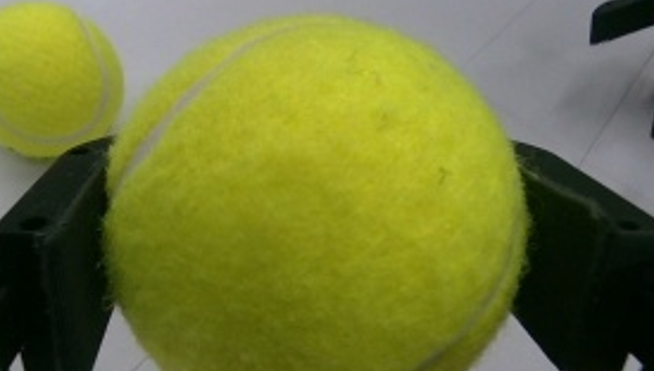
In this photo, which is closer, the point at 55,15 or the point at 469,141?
the point at 469,141

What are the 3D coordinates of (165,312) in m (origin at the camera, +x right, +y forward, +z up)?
(-0.025, 0.077, -0.020)

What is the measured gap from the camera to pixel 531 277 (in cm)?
9.9

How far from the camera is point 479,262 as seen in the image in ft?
0.253

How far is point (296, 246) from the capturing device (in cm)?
7.1

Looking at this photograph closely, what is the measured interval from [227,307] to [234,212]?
1.4 cm

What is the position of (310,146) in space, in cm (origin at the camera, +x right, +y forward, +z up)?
(-0.2, 7.2, 0.5)

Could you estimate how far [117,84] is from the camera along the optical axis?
0.219 meters

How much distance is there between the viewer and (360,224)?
0.071 meters

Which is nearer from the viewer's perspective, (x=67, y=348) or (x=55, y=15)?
(x=67, y=348)

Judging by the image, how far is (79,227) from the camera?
7.7 cm

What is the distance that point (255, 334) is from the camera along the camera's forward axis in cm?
7.3

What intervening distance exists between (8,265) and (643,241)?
0.093 m

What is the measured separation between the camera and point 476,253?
0.077m

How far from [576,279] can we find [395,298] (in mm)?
33

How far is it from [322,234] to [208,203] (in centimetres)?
1.7

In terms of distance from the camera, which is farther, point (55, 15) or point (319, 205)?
point (55, 15)

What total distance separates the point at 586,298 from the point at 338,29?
0.057 meters

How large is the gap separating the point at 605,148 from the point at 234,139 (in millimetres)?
323

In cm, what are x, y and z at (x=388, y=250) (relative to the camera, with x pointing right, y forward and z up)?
(0.8, 7.2, -0.9)

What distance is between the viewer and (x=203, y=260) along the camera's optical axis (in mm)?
73
